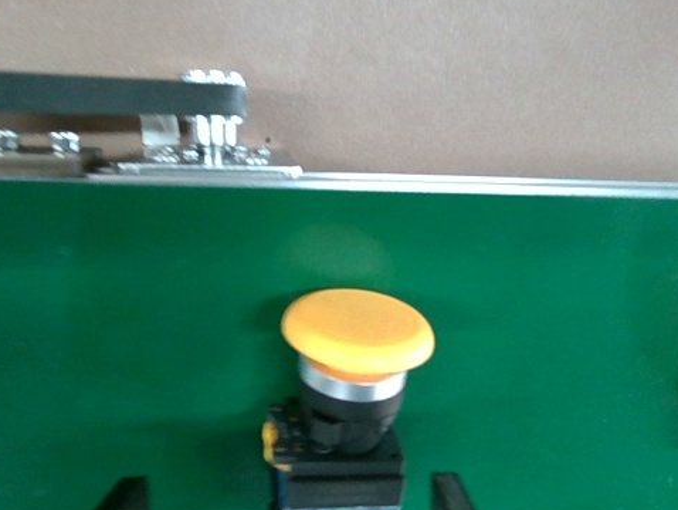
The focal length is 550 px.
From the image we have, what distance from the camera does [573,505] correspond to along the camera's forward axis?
0.193m

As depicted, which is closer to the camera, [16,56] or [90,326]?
[90,326]

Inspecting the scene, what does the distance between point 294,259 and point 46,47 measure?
11.9cm

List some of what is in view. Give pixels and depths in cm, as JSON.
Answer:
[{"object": "yellow button", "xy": [342, 428], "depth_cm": 14.3}]

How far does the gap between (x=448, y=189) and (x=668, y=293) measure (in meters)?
0.083

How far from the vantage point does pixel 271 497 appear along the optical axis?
0.167m

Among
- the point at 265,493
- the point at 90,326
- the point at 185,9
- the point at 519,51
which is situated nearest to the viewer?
the point at 90,326

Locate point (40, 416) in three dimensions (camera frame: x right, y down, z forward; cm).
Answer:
(-8.5, 4.6, 15.1)

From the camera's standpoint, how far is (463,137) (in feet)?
0.734

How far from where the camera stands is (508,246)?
16.1 centimetres

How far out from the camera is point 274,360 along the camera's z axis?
0.518 ft

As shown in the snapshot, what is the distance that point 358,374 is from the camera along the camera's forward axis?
5.42 inches

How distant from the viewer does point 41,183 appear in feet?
0.442

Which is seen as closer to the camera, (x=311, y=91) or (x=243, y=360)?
(x=243, y=360)

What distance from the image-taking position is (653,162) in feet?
0.796

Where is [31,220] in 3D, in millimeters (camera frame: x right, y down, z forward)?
(-77, -9, 136)

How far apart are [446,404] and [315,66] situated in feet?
0.421

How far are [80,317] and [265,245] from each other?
54 mm
